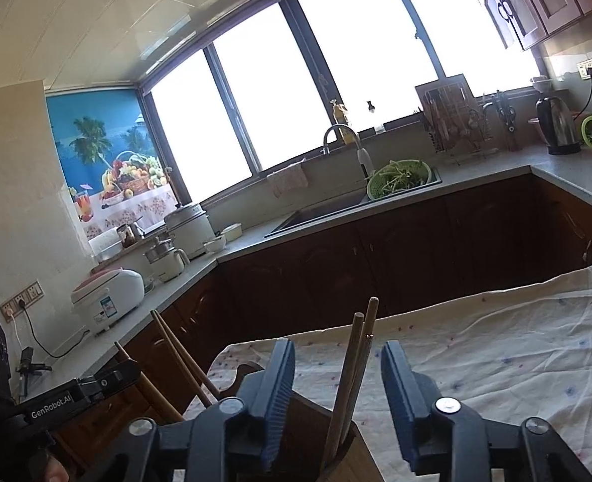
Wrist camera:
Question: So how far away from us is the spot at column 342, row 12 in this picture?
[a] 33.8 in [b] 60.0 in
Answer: [b] 60.0 in

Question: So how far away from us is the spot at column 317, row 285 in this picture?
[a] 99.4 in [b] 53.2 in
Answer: [b] 53.2 in

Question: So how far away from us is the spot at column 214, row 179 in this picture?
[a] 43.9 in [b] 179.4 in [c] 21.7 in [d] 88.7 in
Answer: [d] 88.7 in

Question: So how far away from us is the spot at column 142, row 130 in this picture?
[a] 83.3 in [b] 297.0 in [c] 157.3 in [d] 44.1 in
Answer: [a] 83.3 in

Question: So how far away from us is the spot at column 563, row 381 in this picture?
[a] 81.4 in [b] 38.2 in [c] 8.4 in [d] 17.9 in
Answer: [c] 8.4 in

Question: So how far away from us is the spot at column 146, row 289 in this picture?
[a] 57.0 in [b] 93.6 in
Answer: [a] 57.0 in

